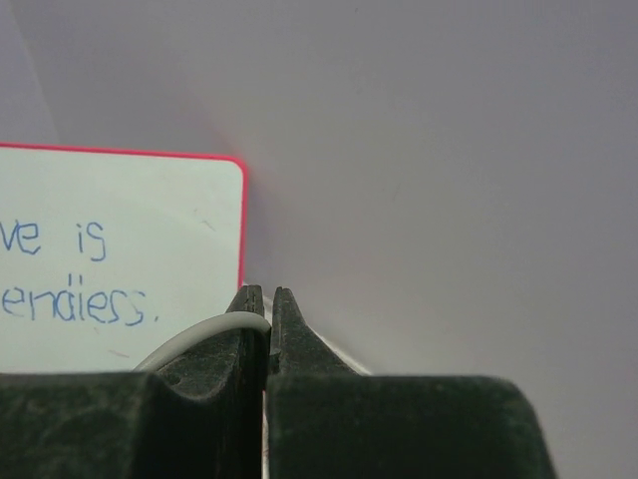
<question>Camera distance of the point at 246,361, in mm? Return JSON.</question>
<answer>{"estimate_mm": 85}</answer>
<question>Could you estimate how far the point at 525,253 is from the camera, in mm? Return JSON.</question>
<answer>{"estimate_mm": 392}</answer>
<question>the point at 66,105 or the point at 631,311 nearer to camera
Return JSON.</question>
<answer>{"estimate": "point at 631,311"}</answer>
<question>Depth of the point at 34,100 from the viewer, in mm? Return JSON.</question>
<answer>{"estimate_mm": 722}</answer>
